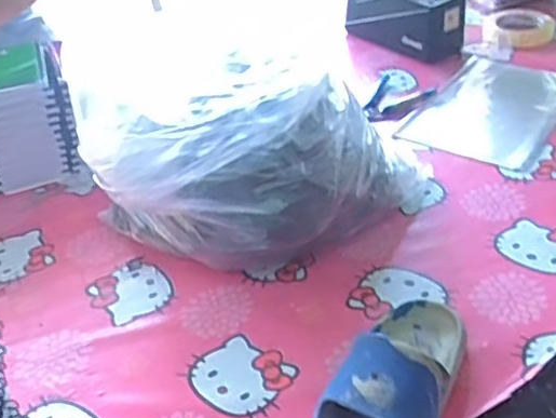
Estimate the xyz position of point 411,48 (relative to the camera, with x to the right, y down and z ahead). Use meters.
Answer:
(0.211, -0.253, 1.004)

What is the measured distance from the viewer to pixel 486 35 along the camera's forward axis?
3.455 ft

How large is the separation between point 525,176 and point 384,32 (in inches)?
16.54

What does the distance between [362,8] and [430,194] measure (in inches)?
18.89

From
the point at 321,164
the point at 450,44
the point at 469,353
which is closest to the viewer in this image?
the point at 469,353

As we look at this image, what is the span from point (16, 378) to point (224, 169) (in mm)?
256

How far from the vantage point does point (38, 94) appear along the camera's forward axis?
0.763 m

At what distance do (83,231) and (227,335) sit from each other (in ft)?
0.787

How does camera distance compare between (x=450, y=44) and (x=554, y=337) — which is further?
(x=450, y=44)

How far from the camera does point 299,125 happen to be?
58.6cm

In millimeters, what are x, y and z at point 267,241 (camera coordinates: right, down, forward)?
(-10, 29, 586)

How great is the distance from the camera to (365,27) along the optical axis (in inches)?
42.68

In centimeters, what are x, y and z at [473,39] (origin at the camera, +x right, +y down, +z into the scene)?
(32.1, -27.8, 104.4)

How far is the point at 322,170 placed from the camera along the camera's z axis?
590 mm

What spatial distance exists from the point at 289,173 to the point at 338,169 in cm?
5.1

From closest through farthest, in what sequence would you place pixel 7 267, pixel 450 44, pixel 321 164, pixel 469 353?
pixel 469 353, pixel 321 164, pixel 7 267, pixel 450 44

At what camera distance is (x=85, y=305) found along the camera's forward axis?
0.632m

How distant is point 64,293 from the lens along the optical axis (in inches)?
25.49

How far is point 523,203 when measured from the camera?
68.4cm

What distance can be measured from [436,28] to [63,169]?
0.579 meters

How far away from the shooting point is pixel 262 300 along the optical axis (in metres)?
0.610

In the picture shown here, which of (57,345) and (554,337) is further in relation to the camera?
(57,345)

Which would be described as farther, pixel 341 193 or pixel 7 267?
pixel 7 267
